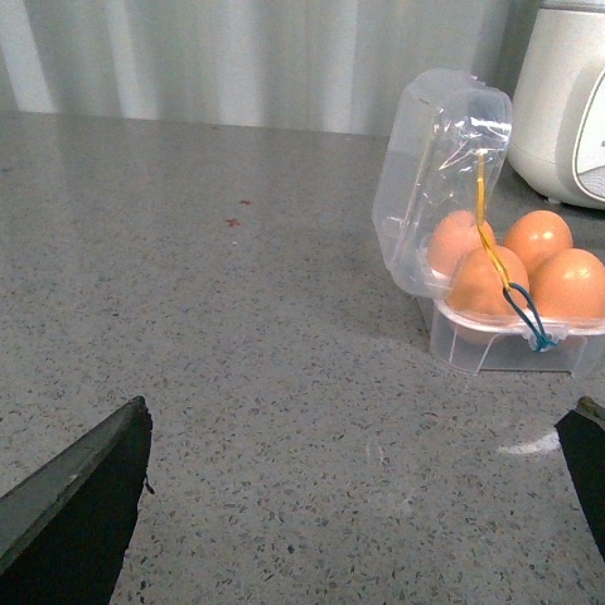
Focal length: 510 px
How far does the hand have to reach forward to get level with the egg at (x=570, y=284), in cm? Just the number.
14.5

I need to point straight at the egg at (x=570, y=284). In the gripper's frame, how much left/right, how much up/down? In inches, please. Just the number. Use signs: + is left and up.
(-4.8, -1.7)

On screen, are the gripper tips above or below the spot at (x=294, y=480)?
above

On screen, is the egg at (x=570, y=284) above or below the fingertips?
above

